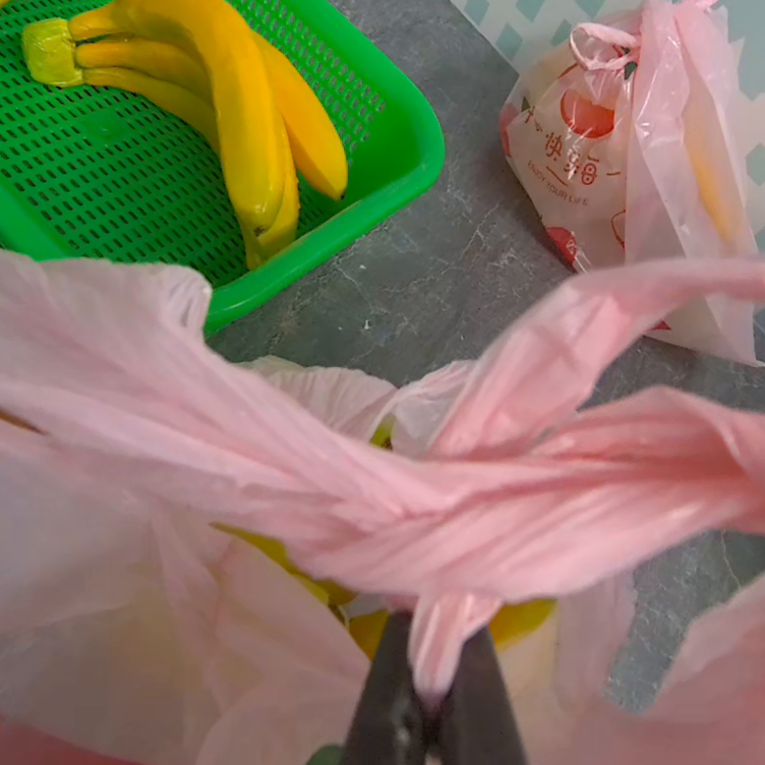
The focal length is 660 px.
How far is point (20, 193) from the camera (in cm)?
38.3
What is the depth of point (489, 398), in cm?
9.3
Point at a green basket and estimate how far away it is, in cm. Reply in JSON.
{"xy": [79, 173], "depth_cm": 40.8}
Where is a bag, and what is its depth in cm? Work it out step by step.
Pixel: (622, 145)
Opposite edges: (522, 76), (743, 98)
Size in pixels = √((743 − 522)² + (98 − 76)²) = 222 px
Actual size ≈ 17.8 cm
Depth = focal length × actual size ÷ size in pixels = 660 × 17.8 ÷ 222 = 52.9 cm
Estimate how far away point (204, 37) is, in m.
0.380
